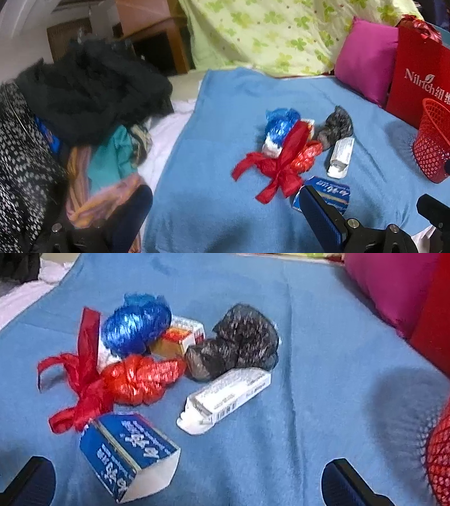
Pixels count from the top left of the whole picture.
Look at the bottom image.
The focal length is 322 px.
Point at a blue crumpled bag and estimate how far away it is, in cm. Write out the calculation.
Position in the image: (137, 323)
Edge pixels: (111, 355), (159, 295)
Span in pixels = sqrt((159 - 111)**2 + (355 - 295)**2) = 77 px
Physical span ~ 10.1 cm
Depth = focal length * physical span / span in pixels = 322 * 10.1 / 77 = 42.2 cm
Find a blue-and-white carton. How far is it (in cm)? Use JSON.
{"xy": [128, 456], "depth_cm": 26.7}
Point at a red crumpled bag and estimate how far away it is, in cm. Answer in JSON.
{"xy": [145, 381], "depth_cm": 36.0}
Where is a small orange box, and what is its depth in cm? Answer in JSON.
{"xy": [181, 336], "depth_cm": 41.8}
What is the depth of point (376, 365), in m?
0.423
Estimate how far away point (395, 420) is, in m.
0.339
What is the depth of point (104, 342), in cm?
39.6
